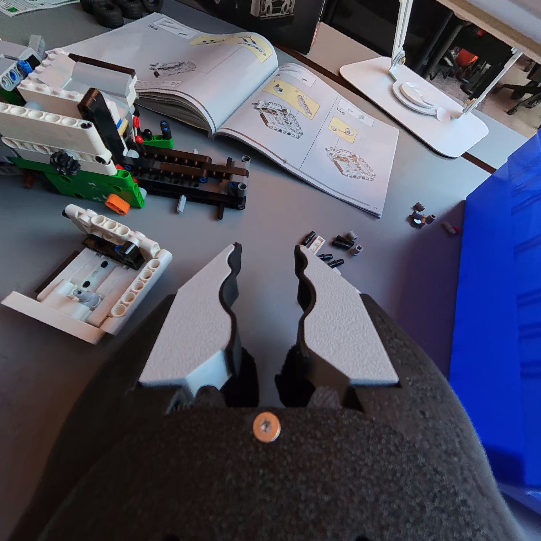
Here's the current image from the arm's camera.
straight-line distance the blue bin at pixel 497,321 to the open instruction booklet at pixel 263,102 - 29 cm
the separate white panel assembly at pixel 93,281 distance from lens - 15 cm
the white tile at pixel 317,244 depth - 20 cm
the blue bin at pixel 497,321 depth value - 15 cm
